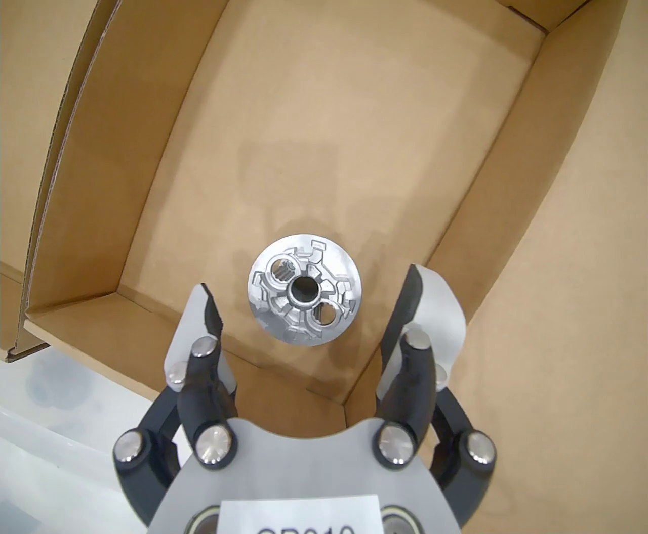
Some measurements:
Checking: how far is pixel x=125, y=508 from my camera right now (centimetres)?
About 23.7 centimetres from the camera.
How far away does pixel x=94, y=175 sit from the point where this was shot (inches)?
Depth: 5.1 inches.
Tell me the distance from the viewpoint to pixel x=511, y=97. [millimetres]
It's about 157 millimetres away.
